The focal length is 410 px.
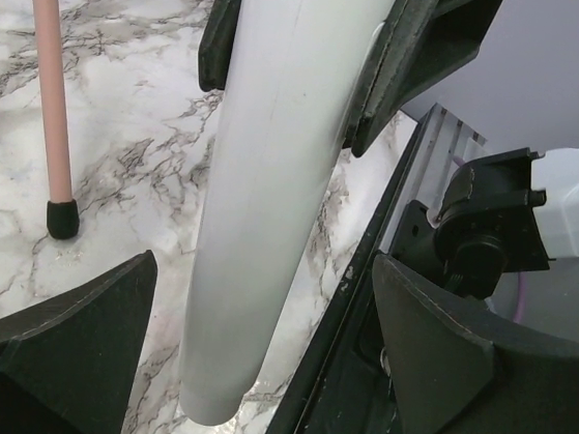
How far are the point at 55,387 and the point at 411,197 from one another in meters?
0.427

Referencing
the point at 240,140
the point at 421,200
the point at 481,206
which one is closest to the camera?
the point at 240,140

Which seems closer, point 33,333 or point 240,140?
point 33,333

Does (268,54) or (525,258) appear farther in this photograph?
(525,258)

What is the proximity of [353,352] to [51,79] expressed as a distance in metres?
0.288

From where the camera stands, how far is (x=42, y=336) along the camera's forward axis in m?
0.079

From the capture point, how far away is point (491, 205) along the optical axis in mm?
269

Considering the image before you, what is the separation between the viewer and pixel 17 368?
0.234 ft

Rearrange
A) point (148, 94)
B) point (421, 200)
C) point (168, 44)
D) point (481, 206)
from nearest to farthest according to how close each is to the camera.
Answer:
point (481, 206), point (148, 94), point (168, 44), point (421, 200)

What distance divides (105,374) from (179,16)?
0.447 m

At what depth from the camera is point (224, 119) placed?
101 mm

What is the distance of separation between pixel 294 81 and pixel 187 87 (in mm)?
345

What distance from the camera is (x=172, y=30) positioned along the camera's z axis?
0.436 metres

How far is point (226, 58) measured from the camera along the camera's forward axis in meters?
0.098

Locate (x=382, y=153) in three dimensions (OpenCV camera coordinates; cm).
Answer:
(11.1, -7.5, 48.5)

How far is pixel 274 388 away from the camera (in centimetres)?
29.0

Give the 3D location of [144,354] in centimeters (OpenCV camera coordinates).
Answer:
(-9.5, 9.0, 26.3)

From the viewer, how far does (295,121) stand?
0.303 feet

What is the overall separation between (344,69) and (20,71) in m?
0.348

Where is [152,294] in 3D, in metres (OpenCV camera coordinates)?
(-0.050, 0.028, 0.146)

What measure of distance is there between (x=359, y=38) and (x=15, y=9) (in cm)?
40.9

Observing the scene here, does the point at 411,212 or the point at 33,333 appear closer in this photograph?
the point at 33,333

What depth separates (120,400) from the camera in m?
0.117
